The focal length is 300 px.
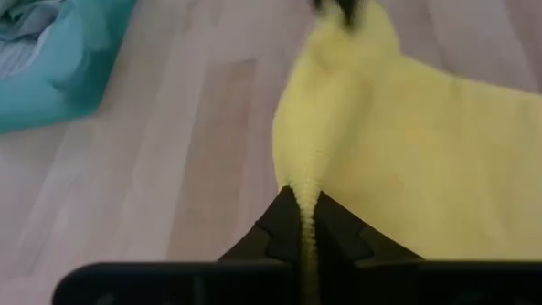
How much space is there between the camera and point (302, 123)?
127mm

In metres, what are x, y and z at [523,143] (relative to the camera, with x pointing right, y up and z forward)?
(0.139, 0.005, 0.160)

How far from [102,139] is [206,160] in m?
0.113

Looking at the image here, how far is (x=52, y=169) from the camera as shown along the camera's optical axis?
0.879 ft

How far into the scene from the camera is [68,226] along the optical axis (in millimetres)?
233

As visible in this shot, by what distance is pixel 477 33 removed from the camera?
0.203 meters

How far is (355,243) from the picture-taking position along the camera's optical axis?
65 millimetres

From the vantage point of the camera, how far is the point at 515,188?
152 mm

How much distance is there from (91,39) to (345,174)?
0.864ft

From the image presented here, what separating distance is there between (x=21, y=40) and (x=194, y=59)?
0.723 ft

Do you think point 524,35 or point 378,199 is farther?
point 524,35

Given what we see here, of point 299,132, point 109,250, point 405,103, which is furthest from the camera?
point 109,250

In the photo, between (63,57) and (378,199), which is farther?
(63,57)

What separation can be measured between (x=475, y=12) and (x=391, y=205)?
0.163 metres

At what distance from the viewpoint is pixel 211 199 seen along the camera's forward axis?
0.675 ft

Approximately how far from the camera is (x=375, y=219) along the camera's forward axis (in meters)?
0.160

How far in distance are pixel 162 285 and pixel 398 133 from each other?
17.2cm

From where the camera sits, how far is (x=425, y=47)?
0.210 metres

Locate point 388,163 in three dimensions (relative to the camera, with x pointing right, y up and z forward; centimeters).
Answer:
(6.9, -0.6, 17.3)

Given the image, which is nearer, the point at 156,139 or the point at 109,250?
the point at 109,250

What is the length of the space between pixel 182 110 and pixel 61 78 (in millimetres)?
102

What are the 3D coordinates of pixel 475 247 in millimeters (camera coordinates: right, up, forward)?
(102, -48, 145)

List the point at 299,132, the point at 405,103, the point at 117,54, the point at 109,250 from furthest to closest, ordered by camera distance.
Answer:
the point at 117,54, the point at 109,250, the point at 405,103, the point at 299,132
